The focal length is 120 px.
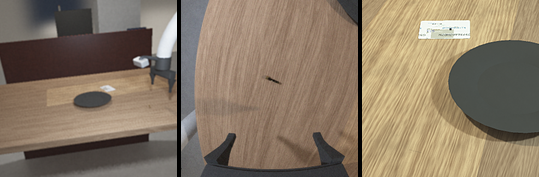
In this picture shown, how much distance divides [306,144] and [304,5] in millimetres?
276

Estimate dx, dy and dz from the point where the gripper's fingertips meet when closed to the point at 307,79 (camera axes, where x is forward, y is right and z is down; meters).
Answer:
(0.053, 0.060, -0.075)

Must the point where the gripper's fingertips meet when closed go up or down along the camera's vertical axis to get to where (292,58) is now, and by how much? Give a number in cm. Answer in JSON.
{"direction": "up", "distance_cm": 10.9}

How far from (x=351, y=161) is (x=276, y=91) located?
1.111 feet

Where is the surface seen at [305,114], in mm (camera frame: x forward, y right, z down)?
(216, 68, 50)

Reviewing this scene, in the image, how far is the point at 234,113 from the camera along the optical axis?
0.219m

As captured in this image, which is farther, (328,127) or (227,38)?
(328,127)

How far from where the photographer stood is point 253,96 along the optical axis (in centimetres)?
20.7

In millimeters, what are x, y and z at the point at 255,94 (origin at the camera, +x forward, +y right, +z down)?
(206, -24, 10)

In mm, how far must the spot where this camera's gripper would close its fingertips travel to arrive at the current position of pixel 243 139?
124

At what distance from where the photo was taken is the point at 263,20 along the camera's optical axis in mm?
170

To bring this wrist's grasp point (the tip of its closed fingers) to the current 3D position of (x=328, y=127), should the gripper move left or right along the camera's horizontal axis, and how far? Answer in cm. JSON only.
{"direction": "right", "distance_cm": 12.0}

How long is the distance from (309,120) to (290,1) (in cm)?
21.9

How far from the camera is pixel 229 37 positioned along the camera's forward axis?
17.9 centimetres

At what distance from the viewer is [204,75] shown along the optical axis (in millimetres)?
199

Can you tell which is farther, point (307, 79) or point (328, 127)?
point (328, 127)

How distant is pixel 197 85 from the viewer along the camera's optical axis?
0.205 m

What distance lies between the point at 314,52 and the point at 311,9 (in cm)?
7.5

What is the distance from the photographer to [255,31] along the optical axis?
17.6cm

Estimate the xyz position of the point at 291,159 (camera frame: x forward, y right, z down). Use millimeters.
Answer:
(254, 53, 175)

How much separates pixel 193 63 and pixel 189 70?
0.305 ft

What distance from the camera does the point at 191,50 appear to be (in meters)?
0.964

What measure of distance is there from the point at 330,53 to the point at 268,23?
11.5 centimetres

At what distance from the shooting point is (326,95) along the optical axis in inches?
8.00
